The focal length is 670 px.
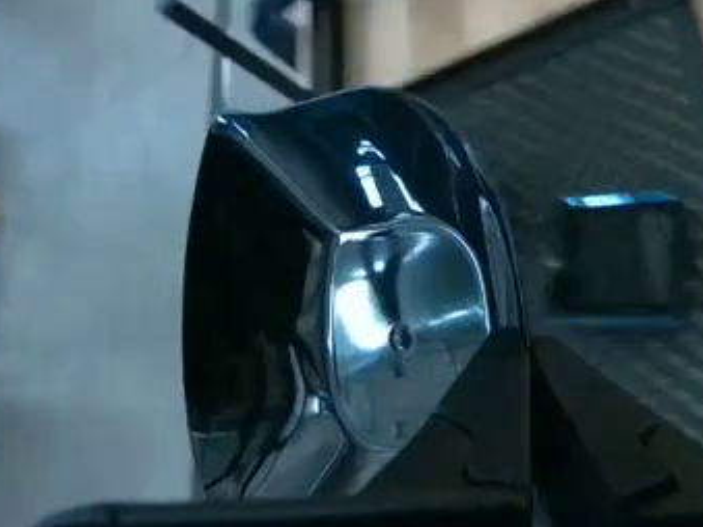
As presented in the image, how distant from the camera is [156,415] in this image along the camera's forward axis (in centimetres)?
188.0

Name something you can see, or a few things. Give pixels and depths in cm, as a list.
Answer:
- plate [343,322]: 15.5 cm

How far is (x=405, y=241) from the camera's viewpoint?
0.472ft

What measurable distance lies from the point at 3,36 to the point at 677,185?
3.429 metres

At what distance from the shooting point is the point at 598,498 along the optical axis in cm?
6.5

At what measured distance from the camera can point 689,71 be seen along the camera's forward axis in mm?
308

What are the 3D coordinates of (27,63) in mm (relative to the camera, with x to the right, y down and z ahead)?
(-1283, -813, 2956)

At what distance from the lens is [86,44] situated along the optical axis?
8.884 ft

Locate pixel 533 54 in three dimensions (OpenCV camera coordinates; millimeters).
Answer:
(104, -120, 371)

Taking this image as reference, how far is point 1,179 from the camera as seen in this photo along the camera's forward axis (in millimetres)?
2815

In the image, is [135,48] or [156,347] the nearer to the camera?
[156,347]

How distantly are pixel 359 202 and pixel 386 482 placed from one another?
91 millimetres

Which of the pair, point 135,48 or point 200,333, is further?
point 135,48

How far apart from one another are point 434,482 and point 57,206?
2647mm

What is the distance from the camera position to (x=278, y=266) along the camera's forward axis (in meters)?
0.160

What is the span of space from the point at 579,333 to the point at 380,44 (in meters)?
0.250

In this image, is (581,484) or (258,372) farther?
(258,372)

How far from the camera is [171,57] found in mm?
2323
